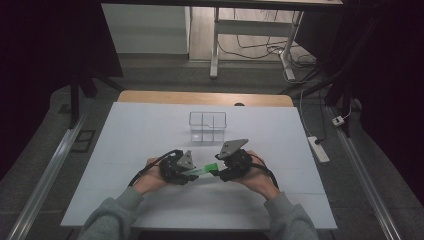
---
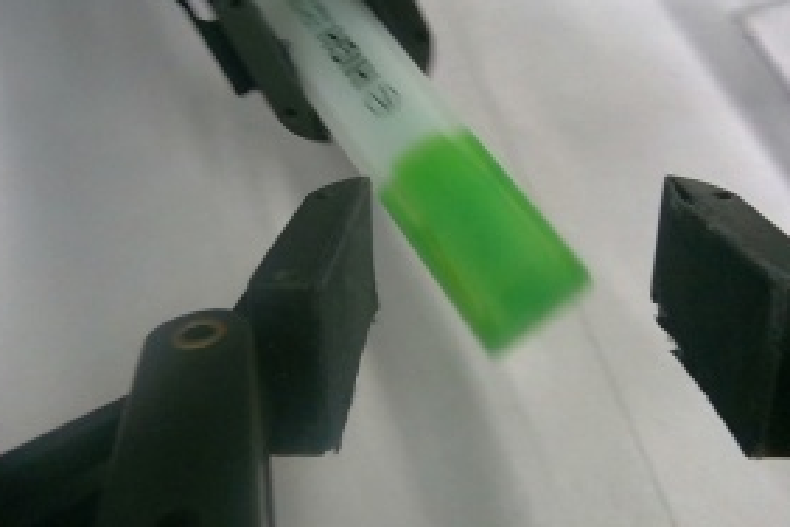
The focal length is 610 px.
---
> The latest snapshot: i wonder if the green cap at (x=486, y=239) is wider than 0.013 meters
Yes
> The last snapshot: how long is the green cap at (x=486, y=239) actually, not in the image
I'd guess 0.042 meters.
